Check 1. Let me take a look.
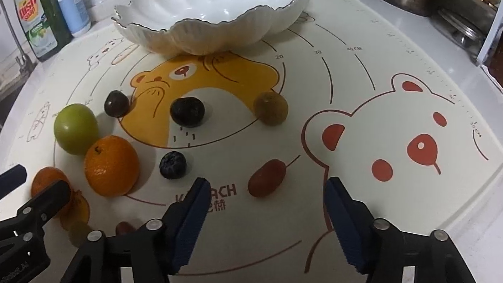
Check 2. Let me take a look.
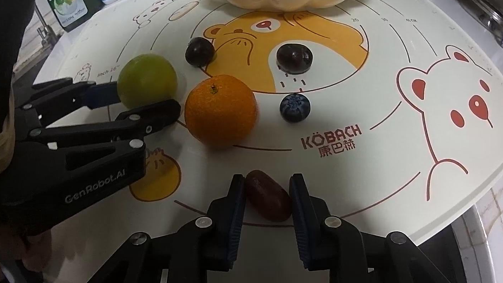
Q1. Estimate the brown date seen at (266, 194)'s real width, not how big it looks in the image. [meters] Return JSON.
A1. {"value_m": 0.018}

